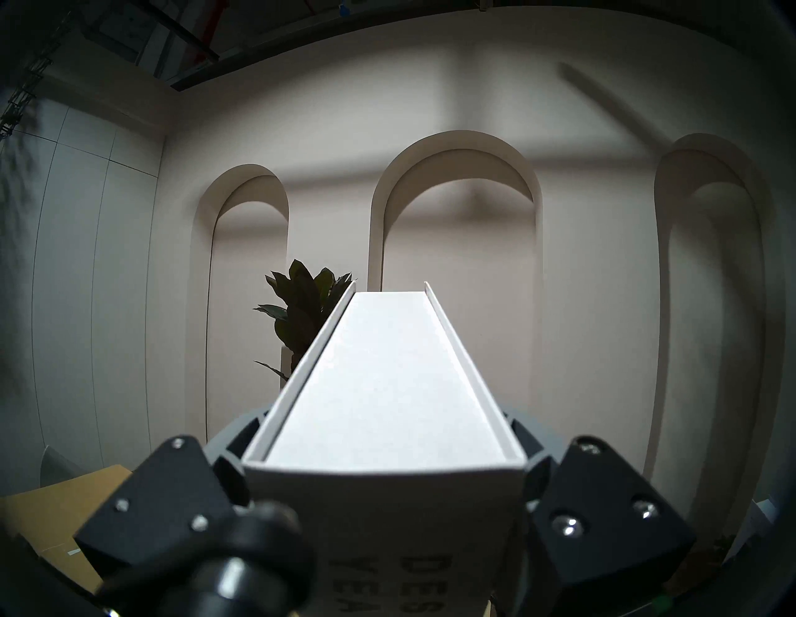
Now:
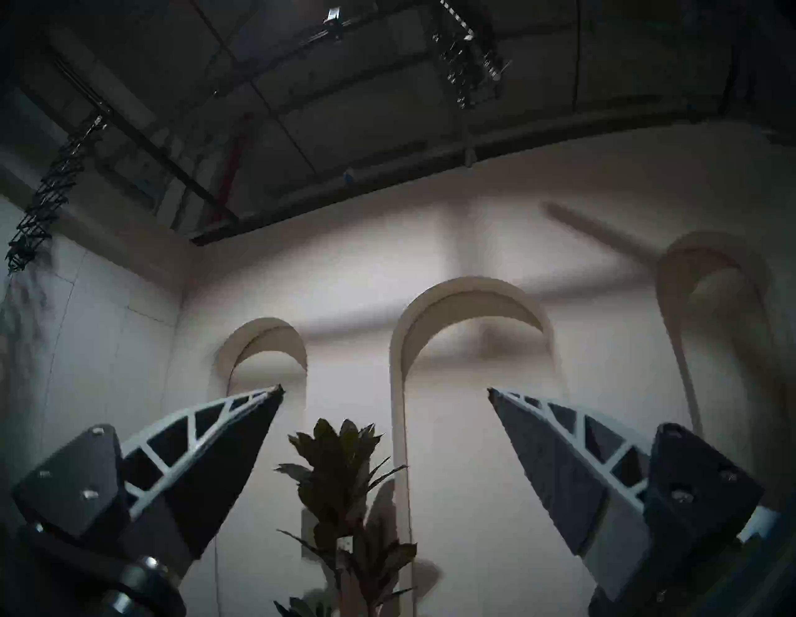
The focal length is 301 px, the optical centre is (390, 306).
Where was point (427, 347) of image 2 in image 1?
[412, 204]
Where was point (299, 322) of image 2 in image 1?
[281, 170]
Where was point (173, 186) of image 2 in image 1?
[157, 33]
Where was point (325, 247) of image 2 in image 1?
[312, 88]
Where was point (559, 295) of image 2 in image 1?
[556, 164]
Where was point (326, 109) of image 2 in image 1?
out of view
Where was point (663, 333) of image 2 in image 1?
[651, 223]
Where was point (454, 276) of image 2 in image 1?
[449, 128]
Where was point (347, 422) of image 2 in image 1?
[325, 270]
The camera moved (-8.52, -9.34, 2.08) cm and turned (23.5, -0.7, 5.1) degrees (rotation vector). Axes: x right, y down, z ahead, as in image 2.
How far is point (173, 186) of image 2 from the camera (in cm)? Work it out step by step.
In image 1: (157, 33)
Lens distortion: too large to triangulate
Depth ≈ 348.9 cm
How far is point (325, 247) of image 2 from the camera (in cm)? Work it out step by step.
In image 1: (312, 88)
Lens distortion: too large to triangulate
Depth ≈ 200.6 cm
